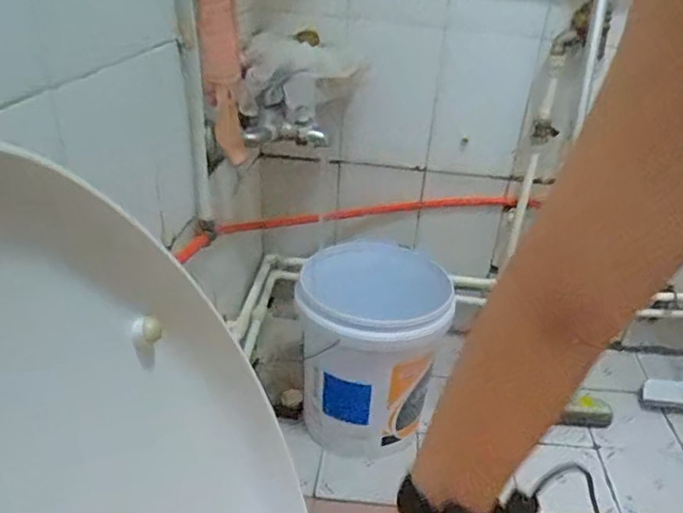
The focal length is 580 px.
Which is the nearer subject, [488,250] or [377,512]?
[377,512]

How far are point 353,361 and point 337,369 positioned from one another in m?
0.037

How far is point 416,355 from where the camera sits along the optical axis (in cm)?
103.4

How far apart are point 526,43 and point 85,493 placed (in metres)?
1.081

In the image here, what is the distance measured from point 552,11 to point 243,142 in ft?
2.161

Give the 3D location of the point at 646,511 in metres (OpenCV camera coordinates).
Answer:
(0.591, 0.491, 1.034)

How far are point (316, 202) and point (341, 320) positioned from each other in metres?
0.382

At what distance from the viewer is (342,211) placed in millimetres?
1300

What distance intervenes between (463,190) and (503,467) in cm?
100.2

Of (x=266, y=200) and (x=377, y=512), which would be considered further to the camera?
(x=266, y=200)

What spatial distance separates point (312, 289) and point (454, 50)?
20.93 inches

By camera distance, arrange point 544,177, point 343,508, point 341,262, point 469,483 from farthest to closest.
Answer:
point 544,177, point 341,262, point 343,508, point 469,483

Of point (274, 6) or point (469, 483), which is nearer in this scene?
point (469, 483)

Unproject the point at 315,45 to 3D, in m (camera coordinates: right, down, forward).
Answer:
(-0.042, -0.370, 1.066)

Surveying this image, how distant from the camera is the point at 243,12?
40.86 inches

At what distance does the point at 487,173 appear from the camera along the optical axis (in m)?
1.282

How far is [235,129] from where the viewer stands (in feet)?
3.058

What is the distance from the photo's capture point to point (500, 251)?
1368 mm

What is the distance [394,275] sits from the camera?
3.713 feet

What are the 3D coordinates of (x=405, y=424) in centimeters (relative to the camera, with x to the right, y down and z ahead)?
(13.0, 33.6, 111.8)

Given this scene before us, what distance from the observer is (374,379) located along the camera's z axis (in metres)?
1.026

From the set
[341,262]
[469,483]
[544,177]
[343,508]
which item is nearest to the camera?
[469,483]

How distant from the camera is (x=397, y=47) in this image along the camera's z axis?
1.102 metres
